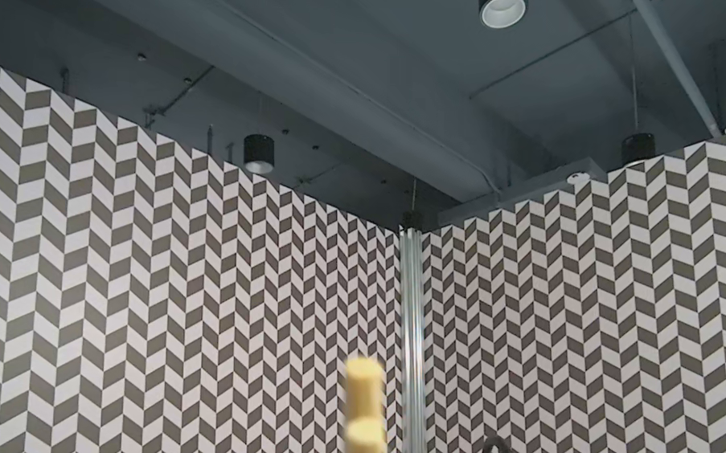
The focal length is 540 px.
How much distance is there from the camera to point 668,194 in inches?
30.18

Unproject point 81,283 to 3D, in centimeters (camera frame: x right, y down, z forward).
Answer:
(-31.7, 6.4, 59.0)

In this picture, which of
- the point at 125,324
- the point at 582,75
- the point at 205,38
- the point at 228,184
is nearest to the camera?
the point at 125,324

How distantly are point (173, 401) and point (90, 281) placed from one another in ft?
0.544

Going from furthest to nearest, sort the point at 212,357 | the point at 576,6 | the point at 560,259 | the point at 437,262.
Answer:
the point at 576,6, the point at 437,262, the point at 560,259, the point at 212,357

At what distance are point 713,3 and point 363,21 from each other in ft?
4.798

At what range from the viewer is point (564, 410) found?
77.6 centimetres

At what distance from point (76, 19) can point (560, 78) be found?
2.355 metres

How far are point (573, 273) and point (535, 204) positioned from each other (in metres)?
0.123

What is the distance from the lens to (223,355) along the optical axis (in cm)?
69.7

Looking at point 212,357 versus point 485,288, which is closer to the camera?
point 212,357

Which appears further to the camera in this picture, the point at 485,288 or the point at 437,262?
the point at 437,262

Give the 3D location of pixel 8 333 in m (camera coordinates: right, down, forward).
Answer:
(-0.367, 0.106, 0.527)

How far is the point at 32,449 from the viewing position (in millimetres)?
508

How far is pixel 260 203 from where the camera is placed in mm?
797

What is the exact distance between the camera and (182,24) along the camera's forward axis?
7.038 ft

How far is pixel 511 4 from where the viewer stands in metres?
1.764

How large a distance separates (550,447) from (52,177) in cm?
73.4

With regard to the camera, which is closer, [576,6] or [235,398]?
[235,398]

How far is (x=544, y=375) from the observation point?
80.8 cm

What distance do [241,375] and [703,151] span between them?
2.162 feet

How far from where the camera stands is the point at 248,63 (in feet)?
7.551

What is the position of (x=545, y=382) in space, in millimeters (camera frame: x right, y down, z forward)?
(274, 225, 805)
